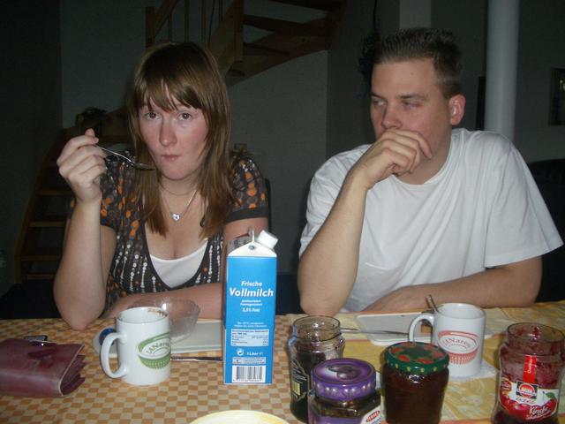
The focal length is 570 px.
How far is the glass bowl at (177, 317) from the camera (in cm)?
102.9
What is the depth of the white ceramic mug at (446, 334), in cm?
93.5
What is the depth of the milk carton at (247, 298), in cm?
88.6
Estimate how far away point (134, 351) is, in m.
0.832
